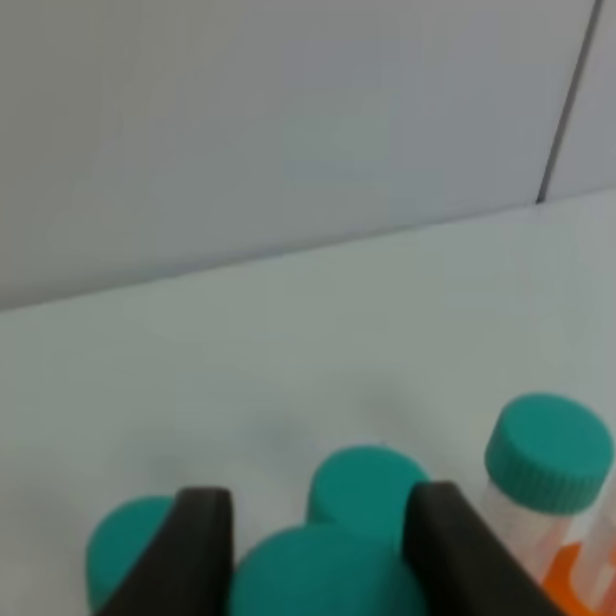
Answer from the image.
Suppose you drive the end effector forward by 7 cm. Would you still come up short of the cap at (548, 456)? No.
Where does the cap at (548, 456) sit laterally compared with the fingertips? Right: 3.5 cm.
